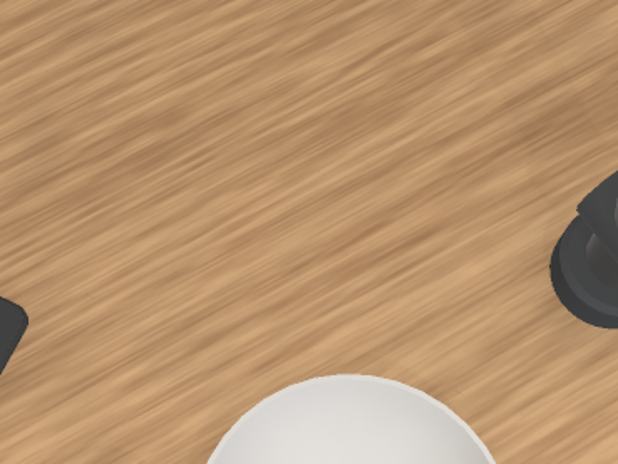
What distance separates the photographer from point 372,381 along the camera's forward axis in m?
0.66

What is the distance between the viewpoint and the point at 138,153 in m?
0.75

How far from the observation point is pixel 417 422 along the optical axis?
2.188 ft

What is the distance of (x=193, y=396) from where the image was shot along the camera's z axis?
2.290 feet

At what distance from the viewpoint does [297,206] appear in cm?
73.8

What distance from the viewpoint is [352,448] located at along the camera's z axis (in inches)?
26.84

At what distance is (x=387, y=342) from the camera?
28.00 inches

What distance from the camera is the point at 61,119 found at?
0.75m
